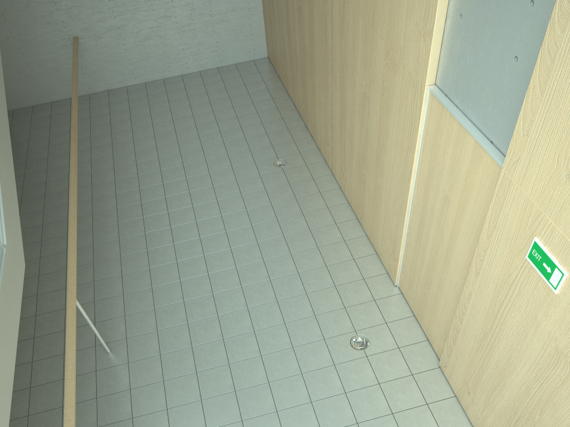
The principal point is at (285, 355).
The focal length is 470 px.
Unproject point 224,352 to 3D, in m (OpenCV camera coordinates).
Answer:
(-0.60, -0.02, 4.68)

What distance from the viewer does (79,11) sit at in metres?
7.24

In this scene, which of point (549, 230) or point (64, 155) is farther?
point (64, 155)

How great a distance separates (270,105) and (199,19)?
77.9 inches

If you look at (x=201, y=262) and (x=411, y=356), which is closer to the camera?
(x=411, y=356)

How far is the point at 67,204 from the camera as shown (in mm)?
6336

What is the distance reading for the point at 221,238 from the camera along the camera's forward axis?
568 cm

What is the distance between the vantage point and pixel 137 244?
5.74 m

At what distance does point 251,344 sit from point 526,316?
2.57m

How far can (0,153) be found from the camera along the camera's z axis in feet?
11.9

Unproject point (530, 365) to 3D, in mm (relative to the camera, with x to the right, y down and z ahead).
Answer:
(1535, 67, 2954)

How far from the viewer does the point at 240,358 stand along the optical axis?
15.2 ft

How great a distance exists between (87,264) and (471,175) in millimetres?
4361

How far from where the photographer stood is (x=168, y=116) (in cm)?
748

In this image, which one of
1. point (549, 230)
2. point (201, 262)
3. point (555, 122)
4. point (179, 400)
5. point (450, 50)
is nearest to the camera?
point (555, 122)

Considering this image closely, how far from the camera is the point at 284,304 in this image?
498 cm

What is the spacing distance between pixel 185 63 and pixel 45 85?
2352 millimetres

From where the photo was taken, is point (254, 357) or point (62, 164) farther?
point (62, 164)

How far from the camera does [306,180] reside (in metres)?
6.20

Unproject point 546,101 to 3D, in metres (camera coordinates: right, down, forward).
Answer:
(1.26, -1.22, 2.27)

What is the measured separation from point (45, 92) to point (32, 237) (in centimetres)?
363

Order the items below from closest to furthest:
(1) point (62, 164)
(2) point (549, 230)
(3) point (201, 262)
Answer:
(2) point (549, 230)
(3) point (201, 262)
(1) point (62, 164)

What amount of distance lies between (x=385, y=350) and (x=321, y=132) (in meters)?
3.41
